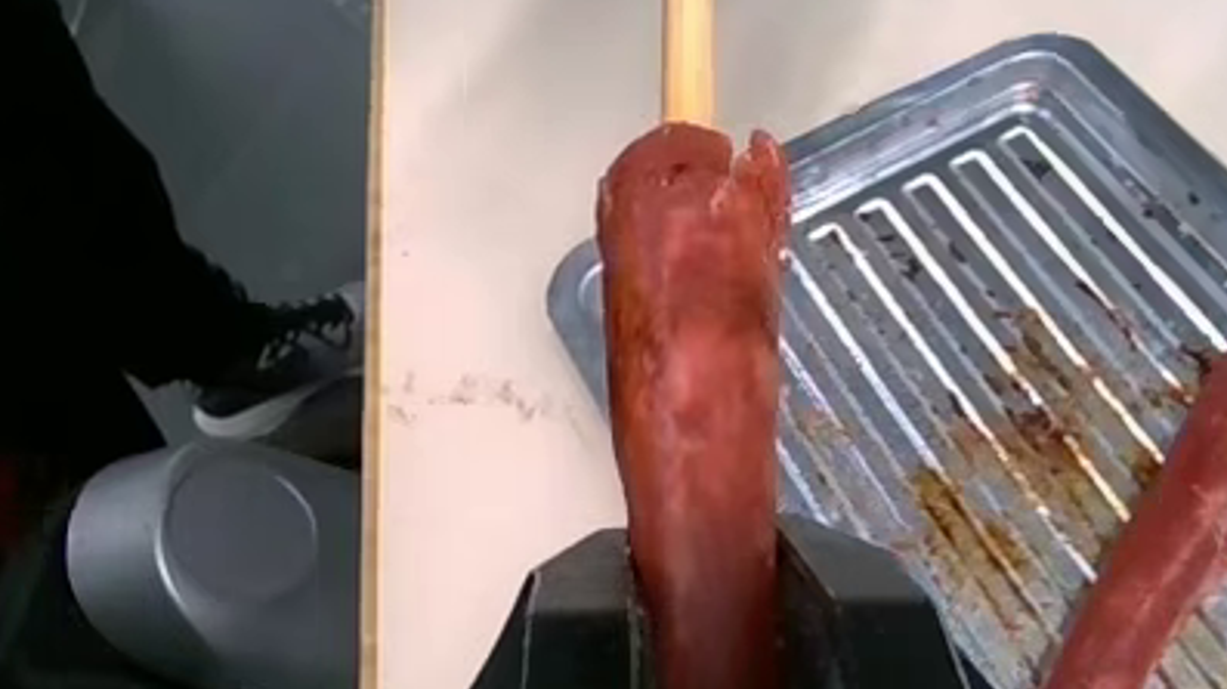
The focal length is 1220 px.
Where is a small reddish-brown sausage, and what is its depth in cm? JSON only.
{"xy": [1172, 554], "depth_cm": 20.4}
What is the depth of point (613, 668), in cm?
7.1
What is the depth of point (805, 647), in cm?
8.1
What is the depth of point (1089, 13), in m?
0.282
